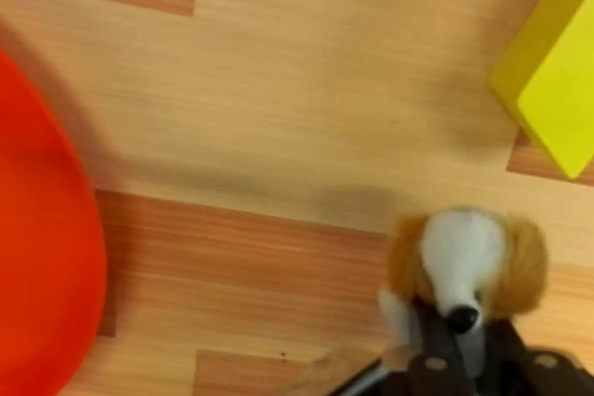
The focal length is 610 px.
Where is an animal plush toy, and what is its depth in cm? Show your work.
Pixel: (464, 254)
Endpoints: (386, 271), (538, 304)
Span in the image = √((538 − 386)² + (304 − 271)²) = 156 px
True span ≈ 4.3 cm
Distance from the camera = focal length × true span ÷ span in the image = 610 × 4.3 ÷ 156 = 16.8 cm
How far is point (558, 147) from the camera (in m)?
0.167
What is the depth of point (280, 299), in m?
0.233
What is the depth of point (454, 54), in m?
0.192
